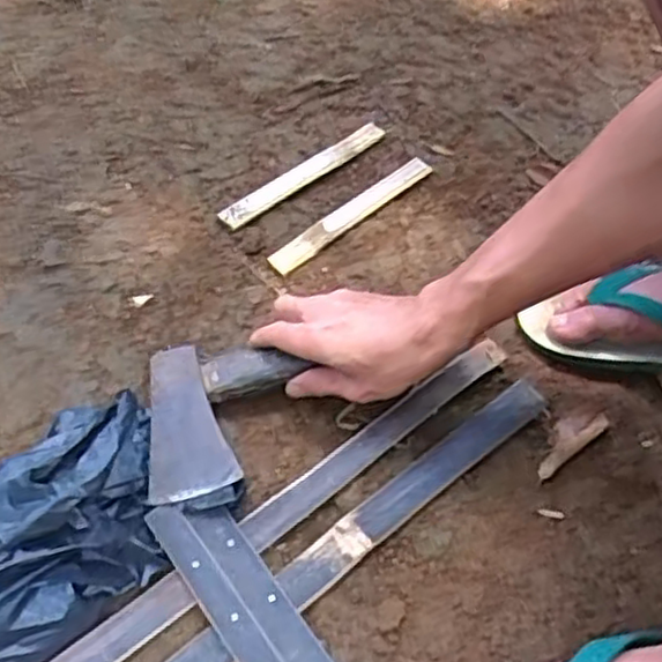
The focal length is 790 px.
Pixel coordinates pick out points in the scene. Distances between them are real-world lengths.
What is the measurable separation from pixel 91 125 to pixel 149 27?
0.567 ft

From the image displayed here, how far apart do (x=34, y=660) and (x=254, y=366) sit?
0.793 feet

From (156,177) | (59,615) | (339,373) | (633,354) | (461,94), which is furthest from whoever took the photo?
(461,94)

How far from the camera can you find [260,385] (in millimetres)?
611

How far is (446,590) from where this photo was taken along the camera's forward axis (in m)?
0.567

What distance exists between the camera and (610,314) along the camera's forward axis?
63.8 centimetres

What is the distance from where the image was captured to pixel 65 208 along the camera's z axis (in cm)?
73.2

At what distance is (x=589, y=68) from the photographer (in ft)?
2.954

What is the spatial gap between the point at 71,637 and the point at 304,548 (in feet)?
0.539

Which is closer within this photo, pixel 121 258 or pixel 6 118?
pixel 121 258

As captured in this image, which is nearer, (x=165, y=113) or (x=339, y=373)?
(x=339, y=373)

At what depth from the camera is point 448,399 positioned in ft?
2.086

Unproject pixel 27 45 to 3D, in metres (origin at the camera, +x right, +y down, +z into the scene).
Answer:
(-0.352, -0.330, 0.872)

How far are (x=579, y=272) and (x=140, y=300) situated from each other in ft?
1.228

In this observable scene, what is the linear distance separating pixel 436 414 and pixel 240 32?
0.526 metres

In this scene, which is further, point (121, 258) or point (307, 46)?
point (307, 46)

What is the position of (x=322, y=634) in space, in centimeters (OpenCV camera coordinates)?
(-0.6, 20.0, 54.5)

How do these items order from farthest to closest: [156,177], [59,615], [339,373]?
1. [156,177]
2. [339,373]
3. [59,615]

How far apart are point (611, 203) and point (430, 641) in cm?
30.9

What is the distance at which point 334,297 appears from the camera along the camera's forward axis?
1.915ft

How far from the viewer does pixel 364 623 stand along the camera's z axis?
0.551m

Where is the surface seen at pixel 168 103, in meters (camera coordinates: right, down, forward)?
(-0.178, -0.249, 0.832)

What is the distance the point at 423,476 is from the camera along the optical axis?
0.599 metres
